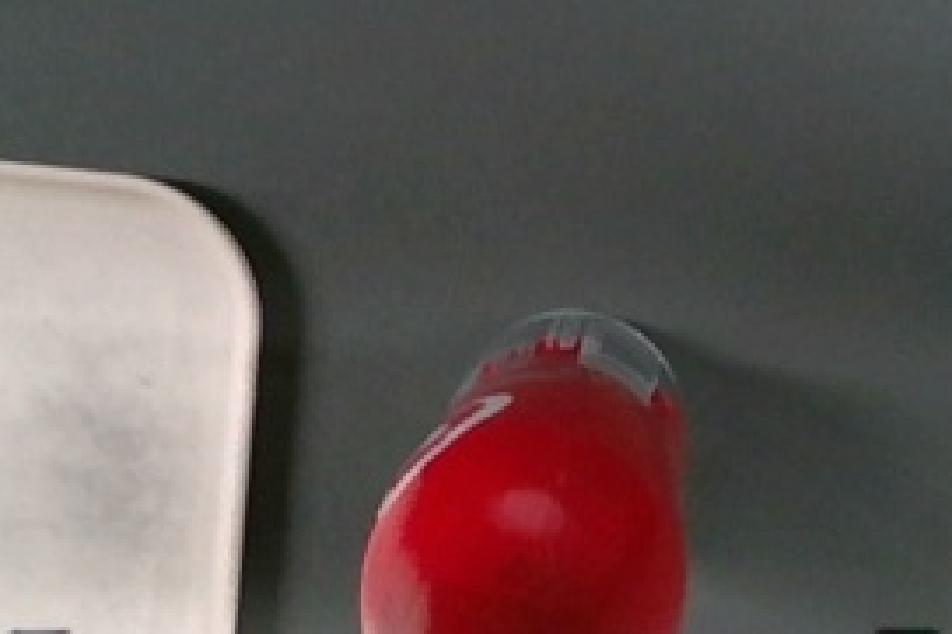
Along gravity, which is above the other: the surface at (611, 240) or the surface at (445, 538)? surface at (445, 538)
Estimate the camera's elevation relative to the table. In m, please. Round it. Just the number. 0.31
